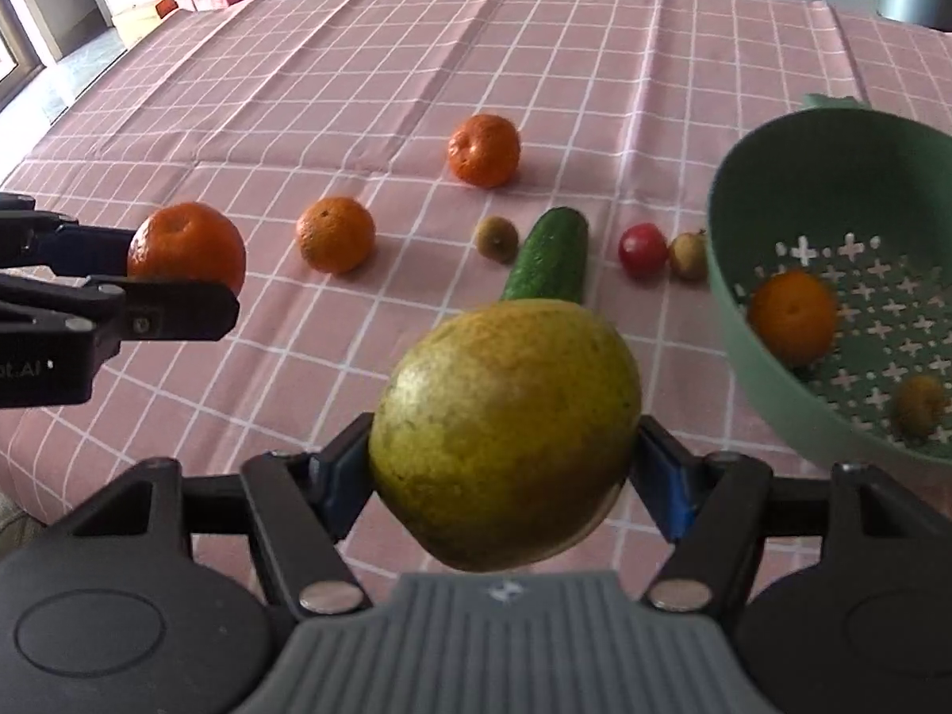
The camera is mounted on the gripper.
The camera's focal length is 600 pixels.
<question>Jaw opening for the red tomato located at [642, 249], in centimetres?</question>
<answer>2.6 cm</answer>
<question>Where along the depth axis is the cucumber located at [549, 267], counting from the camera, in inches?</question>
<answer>11.3 in</answer>
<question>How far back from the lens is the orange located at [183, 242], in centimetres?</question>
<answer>17.1 cm</answer>
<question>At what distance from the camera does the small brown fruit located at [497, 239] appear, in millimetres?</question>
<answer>324 mm</answer>
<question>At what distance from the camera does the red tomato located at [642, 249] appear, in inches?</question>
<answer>12.0 in</answer>
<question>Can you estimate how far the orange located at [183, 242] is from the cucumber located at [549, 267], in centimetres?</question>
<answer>16.9 cm</answer>
